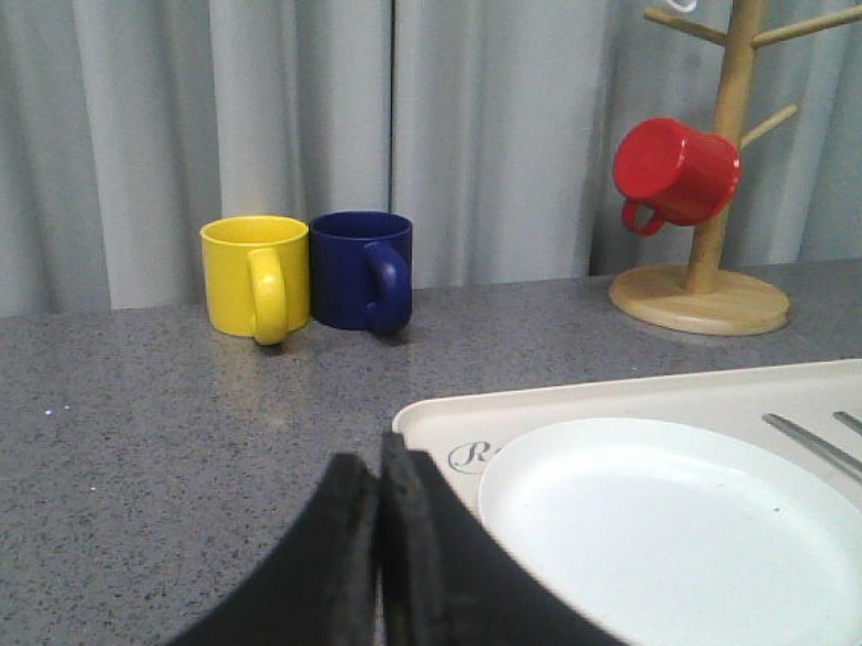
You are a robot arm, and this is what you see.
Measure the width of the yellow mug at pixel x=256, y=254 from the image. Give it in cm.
The yellow mug at pixel x=256, y=254: about 8.4 centimetres.
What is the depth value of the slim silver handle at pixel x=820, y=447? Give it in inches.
Somewhere near 17.8 inches.
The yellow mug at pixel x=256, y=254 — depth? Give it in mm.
About 578 millimetres from the camera.
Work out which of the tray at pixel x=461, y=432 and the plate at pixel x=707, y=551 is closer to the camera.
It's the plate.
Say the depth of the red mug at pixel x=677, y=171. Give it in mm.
Somewhere near 552 millimetres.
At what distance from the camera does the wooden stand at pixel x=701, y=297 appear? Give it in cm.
The depth is 66.0 centimetres.
